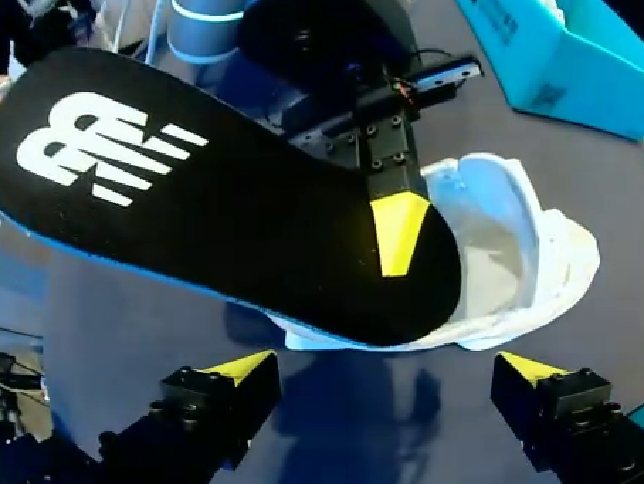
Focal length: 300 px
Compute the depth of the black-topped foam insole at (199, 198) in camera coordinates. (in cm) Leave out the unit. 7.9
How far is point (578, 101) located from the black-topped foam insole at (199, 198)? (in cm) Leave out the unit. 43.0
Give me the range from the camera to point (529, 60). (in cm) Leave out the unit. 24.0
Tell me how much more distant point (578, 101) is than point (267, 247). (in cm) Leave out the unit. 15.6
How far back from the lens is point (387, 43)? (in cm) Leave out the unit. 12.5
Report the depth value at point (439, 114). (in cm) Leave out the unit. 30.2
